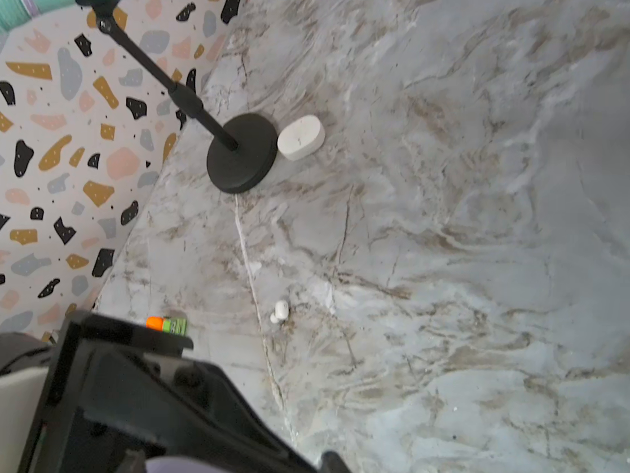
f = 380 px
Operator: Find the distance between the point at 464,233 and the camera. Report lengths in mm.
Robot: Around 409mm
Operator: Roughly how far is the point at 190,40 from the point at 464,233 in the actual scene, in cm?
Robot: Around 54.3cm
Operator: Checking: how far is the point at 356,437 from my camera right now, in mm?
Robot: Around 382mm
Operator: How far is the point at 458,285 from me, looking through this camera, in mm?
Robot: Around 396mm
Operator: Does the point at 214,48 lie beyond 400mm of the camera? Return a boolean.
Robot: True
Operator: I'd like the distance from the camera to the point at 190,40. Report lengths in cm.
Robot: Around 65.6cm
